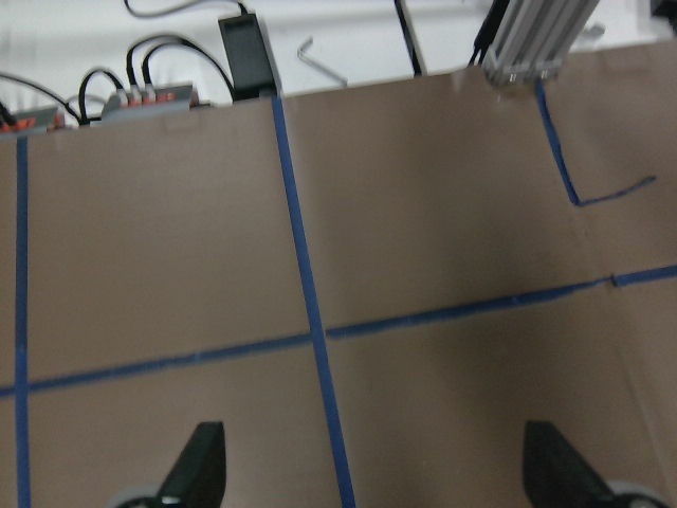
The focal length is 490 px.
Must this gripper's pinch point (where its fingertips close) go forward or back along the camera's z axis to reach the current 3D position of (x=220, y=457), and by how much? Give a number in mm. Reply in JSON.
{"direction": "back", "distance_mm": 21}

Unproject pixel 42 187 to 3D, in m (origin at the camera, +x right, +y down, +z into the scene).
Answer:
(-0.263, -0.057, 0.427)

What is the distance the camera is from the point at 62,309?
0.40 metres

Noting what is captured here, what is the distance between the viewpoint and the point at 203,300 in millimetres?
403

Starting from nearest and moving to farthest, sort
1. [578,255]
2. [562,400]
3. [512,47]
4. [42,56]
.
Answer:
[562,400]
[578,255]
[512,47]
[42,56]

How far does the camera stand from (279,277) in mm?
407

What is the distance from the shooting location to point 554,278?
40.4 cm

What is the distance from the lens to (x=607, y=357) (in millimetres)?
389

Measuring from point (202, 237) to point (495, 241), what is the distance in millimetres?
248

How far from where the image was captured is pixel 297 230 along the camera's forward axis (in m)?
0.42

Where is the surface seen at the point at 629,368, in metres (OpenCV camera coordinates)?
(0.228, 0.092, 0.387)

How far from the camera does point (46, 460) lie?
1.237ft

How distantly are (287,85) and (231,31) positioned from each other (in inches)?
3.13

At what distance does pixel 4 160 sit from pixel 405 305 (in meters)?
0.38

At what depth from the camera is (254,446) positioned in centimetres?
37.7

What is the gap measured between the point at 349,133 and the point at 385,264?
0.12 meters

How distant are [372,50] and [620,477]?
1.491ft

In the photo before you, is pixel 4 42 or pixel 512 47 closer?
pixel 512 47

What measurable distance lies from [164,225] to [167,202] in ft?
0.07

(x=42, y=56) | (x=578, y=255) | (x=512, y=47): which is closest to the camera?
(x=578, y=255)

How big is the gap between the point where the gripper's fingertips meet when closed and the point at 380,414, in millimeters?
232

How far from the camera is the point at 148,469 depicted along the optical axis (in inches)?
14.74

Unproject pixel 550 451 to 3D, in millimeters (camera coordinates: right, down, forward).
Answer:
(54, 52, 128)

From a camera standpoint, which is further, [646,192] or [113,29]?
[113,29]

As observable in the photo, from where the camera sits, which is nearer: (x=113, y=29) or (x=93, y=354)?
(x=93, y=354)

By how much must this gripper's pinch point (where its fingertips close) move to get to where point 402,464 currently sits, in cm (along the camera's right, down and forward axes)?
(3.4, 10.2, 21.3)

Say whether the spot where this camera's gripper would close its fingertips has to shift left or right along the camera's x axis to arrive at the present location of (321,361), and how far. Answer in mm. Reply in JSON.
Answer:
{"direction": "left", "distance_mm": 29}
